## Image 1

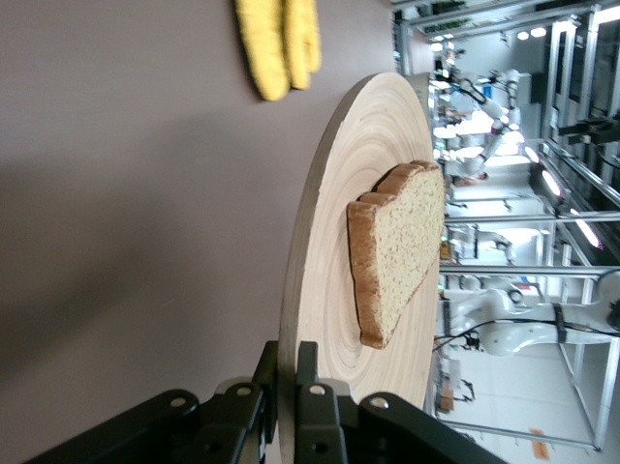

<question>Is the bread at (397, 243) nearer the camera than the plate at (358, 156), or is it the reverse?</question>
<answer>the plate</answer>
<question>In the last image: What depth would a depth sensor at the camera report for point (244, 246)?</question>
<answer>approx. 17.5 inches</answer>
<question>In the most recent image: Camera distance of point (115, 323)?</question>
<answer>approx. 10.8 inches</answer>
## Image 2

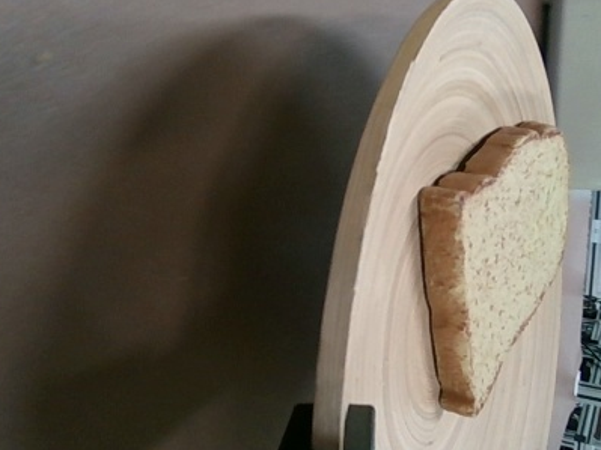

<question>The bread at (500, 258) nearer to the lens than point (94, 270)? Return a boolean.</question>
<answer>false</answer>
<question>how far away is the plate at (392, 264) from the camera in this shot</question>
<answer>approx. 8.5 inches</answer>
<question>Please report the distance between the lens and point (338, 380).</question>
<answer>approx. 5.4 inches</answer>
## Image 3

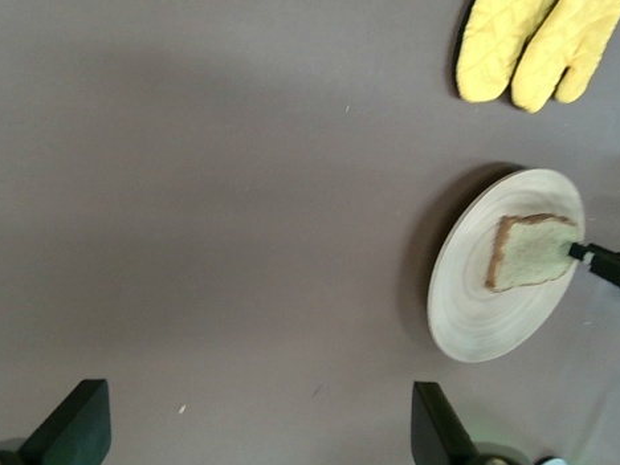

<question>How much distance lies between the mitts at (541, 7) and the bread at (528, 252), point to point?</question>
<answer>approx. 13.2 inches</answer>
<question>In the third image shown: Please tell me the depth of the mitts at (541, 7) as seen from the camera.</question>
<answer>approx. 24.4 inches</answer>
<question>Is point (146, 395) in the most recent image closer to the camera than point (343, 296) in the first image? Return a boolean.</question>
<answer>false</answer>
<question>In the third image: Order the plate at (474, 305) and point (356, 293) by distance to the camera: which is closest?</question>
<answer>point (356, 293)</answer>
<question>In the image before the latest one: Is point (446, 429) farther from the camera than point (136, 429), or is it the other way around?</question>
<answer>point (446, 429)</answer>
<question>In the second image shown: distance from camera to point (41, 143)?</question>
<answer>approx. 5.9 inches</answer>
